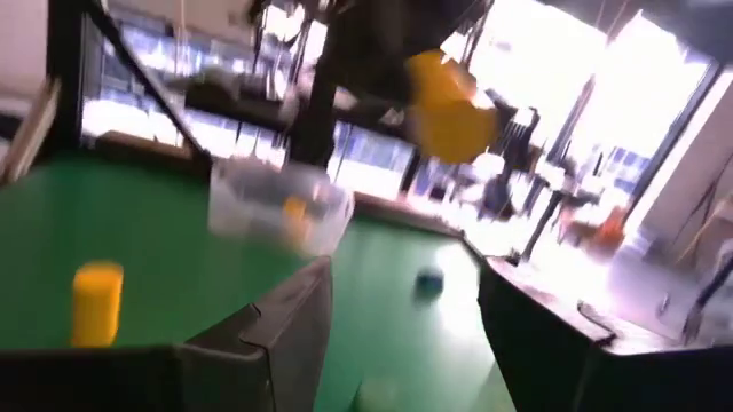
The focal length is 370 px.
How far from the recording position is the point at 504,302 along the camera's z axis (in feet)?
0.284

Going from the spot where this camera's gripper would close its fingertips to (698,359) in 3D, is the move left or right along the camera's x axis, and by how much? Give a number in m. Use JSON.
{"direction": "right", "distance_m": 0.025}

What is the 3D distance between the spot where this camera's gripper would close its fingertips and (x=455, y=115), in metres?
0.088

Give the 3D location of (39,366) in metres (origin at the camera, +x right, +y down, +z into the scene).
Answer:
(-0.032, 0.015, 0.036)

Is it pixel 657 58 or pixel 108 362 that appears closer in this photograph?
pixel 108 362

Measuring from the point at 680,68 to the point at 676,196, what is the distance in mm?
1337

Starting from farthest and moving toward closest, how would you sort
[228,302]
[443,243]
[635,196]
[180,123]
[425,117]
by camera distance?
[635,196] → [443,243] → [180,123] → [228,302] → [425,117]

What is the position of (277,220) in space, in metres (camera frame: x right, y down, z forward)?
(-0.127, 0.015, 0.496)

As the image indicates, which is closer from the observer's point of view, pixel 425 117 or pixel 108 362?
pixel 108 362

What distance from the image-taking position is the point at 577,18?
342.8cm

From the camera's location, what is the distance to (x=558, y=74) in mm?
3589

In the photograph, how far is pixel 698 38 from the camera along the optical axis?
356.7cm

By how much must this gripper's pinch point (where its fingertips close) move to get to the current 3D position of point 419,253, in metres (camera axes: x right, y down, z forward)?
(0.071, 0.060, 0.556)

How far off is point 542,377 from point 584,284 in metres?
3.934

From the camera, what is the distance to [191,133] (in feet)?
1.966

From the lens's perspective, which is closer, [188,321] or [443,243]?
[188,321]

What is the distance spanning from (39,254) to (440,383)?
1.377ft

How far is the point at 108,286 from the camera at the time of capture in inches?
10.82

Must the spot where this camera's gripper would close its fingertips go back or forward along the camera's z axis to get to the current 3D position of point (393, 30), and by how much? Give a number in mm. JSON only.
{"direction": "forward", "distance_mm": 85}

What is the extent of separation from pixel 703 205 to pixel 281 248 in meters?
5.060

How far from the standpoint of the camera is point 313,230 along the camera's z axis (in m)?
0.510

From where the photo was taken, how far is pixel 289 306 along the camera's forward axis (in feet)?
0.240

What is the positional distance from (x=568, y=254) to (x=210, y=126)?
396.3 centimetres

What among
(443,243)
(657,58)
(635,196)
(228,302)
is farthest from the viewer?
(635,196)

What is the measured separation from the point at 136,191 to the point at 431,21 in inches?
18.99

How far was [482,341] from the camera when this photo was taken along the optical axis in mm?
487

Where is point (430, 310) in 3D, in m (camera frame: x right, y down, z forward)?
(0.077, 0.138, 0.509)
